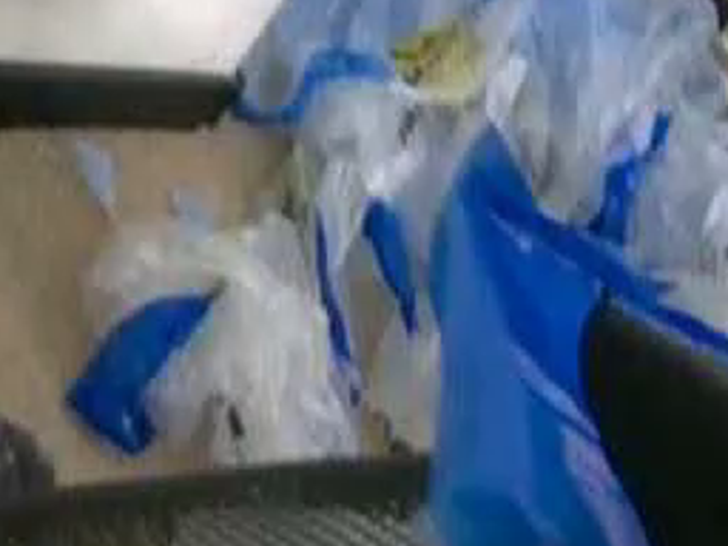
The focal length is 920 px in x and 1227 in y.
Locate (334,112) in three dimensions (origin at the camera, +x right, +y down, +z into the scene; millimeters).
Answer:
(-34, -118, 935)

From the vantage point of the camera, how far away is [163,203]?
77.6 centimetres

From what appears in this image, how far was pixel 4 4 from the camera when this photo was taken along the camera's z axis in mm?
584

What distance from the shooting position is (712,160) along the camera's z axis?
1149 mm

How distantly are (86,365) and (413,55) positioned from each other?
0.48 metres

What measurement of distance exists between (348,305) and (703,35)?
1.620 feet

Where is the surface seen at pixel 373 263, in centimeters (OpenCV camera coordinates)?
(0.5, -0.7, 95.9)

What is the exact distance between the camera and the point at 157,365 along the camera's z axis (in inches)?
23.40

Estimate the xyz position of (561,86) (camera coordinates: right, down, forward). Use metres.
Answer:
(0.198, -0.145, 1.049)

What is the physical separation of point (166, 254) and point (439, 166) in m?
0.41

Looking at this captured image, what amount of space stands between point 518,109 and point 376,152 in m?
0.17

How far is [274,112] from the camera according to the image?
0.89m

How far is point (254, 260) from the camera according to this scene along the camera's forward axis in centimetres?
63.8

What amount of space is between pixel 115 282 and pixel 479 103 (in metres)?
0.51

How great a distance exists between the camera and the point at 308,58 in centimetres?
87.7

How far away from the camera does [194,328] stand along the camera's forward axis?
602 mm

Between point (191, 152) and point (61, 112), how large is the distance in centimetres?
16.3

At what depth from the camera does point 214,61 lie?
2.732 ft
